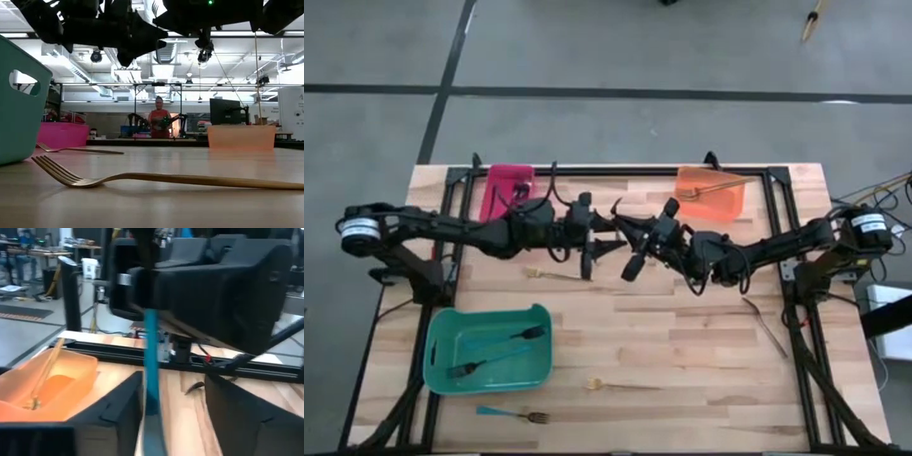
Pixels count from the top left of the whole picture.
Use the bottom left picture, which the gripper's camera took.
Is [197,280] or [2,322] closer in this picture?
[197,280]

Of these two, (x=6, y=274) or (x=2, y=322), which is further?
(x=6, y=274)

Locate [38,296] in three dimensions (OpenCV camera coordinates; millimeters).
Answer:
(-2091, -838, 3819)

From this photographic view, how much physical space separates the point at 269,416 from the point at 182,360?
0.51 meters

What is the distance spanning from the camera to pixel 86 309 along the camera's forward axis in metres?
3.49

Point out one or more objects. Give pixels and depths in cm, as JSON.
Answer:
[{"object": "dark frame rail", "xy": [236, 370], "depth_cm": 56.5}]

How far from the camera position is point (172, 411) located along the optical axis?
42.3 cm

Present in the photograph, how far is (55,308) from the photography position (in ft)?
11.71

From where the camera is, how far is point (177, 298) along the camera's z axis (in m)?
0.07

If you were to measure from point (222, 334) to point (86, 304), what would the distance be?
383.0cm

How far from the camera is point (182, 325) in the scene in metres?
0.09

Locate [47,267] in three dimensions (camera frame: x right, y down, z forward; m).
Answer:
(-2.028, -1.429, 3.994)

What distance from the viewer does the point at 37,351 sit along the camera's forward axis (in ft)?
7.33

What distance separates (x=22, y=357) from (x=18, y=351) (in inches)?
5.25

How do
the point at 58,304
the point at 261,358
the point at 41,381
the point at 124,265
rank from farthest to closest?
the point at 58,304 → the point at 261,358 → the point at 41,381 → the point at 124,265

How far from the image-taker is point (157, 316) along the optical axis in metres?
0.08

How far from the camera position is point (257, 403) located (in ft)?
0.23

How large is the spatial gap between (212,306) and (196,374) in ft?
1.62
